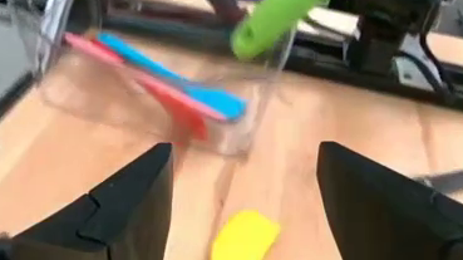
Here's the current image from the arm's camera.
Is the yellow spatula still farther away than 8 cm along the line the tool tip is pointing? Yes
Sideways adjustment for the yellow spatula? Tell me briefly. To be in line with the yellow spatula, the fingertips should slide 2.2 cm right.
